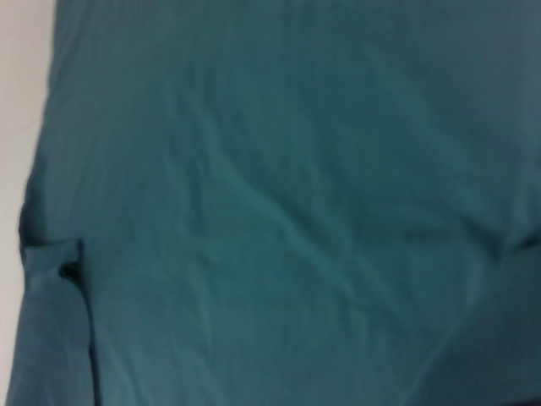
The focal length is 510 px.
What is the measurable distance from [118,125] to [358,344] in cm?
32.4

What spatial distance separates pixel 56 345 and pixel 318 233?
299mm

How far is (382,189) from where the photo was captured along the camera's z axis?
0.990 ft

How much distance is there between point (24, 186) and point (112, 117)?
0.492 ft

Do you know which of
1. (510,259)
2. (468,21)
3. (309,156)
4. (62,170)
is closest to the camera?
(510,259)

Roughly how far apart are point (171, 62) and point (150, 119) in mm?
55

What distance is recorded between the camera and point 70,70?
577 millimetres

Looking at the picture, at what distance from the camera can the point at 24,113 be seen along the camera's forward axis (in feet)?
2.072

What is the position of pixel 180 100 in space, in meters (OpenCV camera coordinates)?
(-0.082, -0.090, 0.443)

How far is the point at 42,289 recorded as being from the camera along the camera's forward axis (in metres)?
0.500

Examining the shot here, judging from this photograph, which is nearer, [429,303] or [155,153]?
[429,303]

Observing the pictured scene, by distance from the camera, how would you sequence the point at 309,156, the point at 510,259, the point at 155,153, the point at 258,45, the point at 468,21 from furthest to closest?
the point at 155,153 > the point at 258,45 > the point at 309,156 > the point at 468,21 > the point at 510,259

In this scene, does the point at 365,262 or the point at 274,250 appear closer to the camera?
the point at 365,262

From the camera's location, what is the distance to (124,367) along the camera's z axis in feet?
1.370

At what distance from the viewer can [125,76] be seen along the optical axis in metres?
0.503

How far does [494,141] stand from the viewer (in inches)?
10.48

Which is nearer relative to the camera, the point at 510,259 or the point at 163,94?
the point at 510,259

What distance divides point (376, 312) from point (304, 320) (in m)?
0.051

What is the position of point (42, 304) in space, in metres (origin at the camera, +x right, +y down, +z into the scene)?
(-0.225, 0.096, 0.499)

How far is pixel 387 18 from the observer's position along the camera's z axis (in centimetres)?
32.5

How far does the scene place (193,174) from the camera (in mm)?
413

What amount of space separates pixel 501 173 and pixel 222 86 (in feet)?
0.760

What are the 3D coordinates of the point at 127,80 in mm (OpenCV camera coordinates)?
(-144, -121, 501)
